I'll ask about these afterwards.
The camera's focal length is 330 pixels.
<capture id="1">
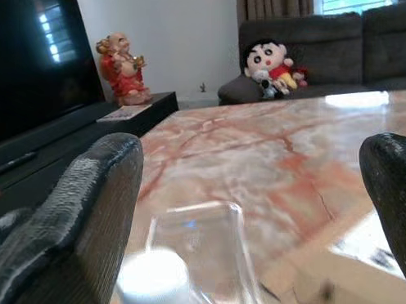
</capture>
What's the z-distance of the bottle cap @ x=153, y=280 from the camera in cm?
about 12.8 cm
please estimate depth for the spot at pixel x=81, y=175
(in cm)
about 6.9 cm
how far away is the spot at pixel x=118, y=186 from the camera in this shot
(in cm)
about 7.7 cm
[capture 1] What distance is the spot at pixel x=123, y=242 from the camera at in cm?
about 8.4 cm
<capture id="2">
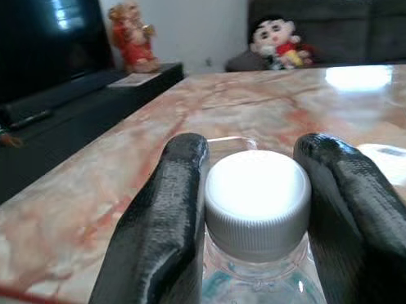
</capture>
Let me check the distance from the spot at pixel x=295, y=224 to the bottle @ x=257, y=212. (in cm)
about 1.0 cm
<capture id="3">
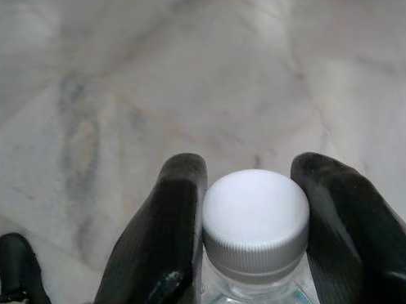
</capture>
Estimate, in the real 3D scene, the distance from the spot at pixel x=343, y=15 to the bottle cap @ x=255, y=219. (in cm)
about 85.0 cm
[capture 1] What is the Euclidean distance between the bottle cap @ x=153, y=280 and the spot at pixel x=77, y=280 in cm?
about 7.1 cm
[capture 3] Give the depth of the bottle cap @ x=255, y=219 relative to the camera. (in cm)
about 7.7 cm
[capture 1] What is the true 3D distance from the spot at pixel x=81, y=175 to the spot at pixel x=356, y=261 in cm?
about 27.6 cm
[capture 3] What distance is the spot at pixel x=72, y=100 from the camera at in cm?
about 68.0 cm
